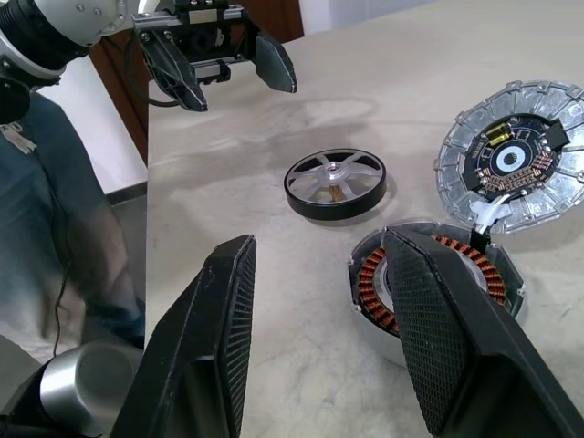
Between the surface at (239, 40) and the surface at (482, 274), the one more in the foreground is the surface at (482, 274).
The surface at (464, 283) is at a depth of 6.9 centimeters.
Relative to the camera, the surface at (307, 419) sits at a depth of 17.9 centimeters.
